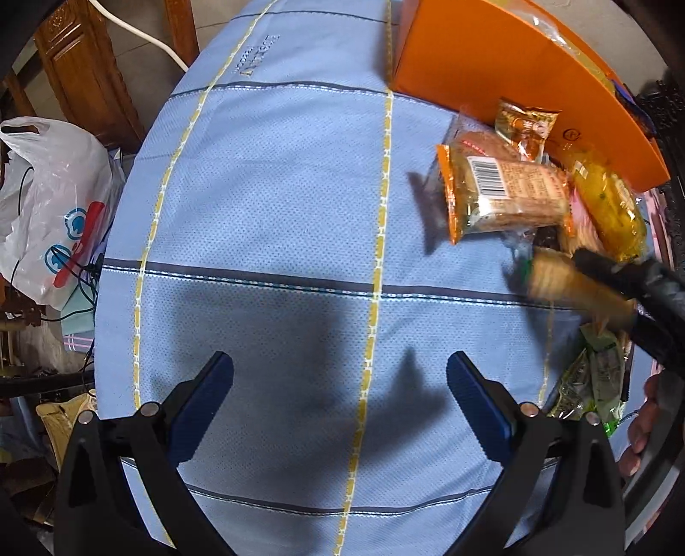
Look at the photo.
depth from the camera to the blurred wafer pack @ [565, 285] about 12.3 cm
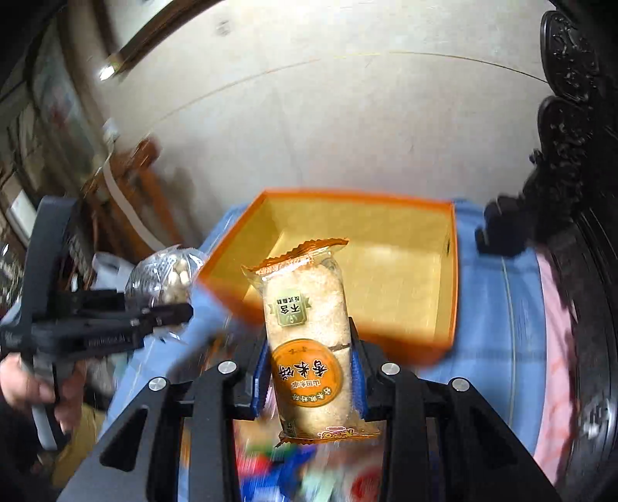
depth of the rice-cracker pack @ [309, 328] about 9.2 cm
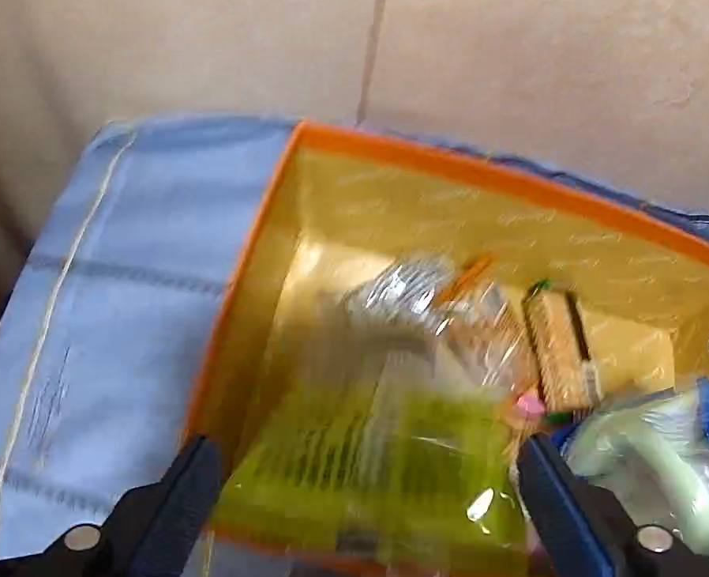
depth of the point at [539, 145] about 35.2 cm
